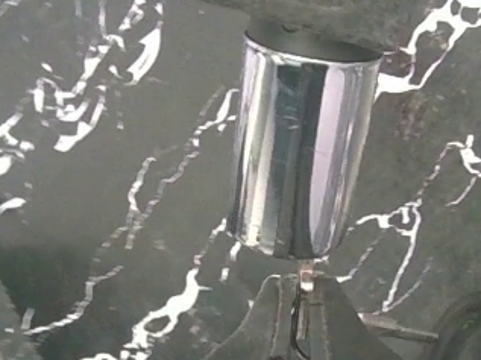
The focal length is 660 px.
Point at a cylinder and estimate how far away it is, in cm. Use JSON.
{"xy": [308, 73], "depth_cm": 10.9}
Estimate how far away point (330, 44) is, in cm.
10.6
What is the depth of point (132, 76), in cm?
30.7
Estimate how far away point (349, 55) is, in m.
0.108
